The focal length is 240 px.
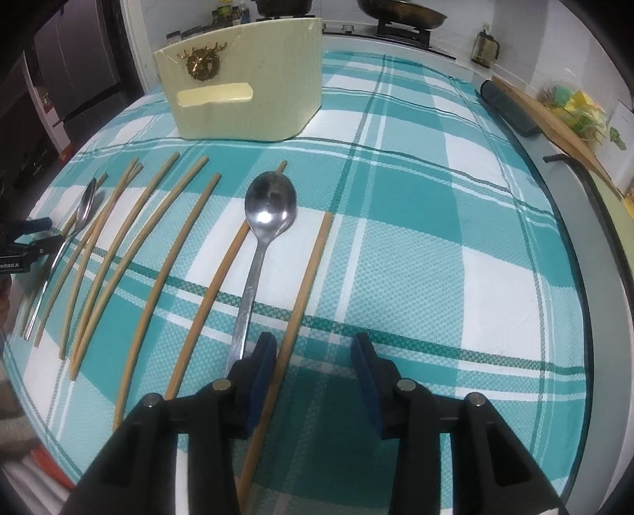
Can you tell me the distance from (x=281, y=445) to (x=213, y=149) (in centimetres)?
25.7

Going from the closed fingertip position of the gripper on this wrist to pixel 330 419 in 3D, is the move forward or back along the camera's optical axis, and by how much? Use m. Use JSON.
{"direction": "back", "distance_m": 0.024}

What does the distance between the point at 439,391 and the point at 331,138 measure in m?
0.23

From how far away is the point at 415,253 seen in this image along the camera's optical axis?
0.15 m

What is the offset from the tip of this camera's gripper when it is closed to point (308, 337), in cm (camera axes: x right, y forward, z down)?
(-0.4, -0.4, -0.3)

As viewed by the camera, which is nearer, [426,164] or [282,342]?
[282,342]

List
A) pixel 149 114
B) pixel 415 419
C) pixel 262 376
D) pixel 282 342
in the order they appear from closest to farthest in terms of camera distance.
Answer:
pixel 415 419, pixel 262 376, pixel 282 342, pixel 149 114

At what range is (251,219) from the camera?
14.9 cm

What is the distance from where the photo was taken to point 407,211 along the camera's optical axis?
0.546 ft

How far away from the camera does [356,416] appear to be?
10.5 cm

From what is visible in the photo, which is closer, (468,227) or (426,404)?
(426,404)

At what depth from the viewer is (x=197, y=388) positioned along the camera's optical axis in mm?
111

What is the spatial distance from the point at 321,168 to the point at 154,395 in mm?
191

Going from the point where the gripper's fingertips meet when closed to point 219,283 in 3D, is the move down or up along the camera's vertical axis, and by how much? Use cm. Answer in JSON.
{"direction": "up", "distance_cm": 3.1}

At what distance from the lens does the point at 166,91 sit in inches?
6.67

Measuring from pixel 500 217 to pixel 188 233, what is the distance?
10.21 inches

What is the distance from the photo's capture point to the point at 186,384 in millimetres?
111

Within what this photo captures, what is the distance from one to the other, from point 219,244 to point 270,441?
0.12 meters

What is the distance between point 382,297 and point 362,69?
49.6 cm

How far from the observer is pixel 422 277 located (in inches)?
5.53

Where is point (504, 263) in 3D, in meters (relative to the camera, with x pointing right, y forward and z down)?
(0.147, 0.144, -0.008)

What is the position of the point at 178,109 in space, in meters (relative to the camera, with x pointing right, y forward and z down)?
(-0.148, 0.190, -0.180)

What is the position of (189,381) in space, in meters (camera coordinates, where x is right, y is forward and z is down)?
(-0.068, 0.112, 0.059)

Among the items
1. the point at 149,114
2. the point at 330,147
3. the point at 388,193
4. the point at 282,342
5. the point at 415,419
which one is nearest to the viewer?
the point at 415,419

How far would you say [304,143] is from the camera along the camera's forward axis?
210mm

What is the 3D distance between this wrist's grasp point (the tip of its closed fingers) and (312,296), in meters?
0.03

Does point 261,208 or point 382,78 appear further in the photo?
point 382,78
